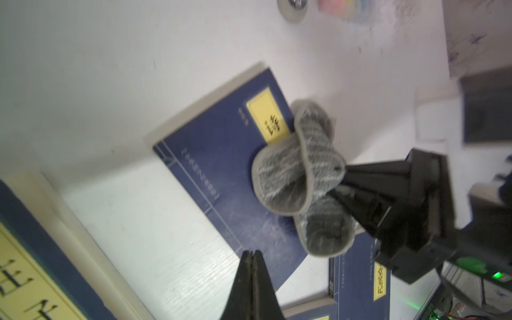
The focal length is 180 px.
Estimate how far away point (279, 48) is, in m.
0.19
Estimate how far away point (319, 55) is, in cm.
21.5
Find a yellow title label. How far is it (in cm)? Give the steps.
Position in the image: (262, 106)
Edges: (256, 95), (278, 139)
Size in the image = sqrt((278 - 256)^2 + (139 - 95)^2) = 49 px
Physical size: about 4.7 cm
Distance = focal length * physical size / size in the image = 180 * 4.7 / 49 = 17.3 cm
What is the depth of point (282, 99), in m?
0.18
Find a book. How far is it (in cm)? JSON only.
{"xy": [61, 281], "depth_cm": 10.3}
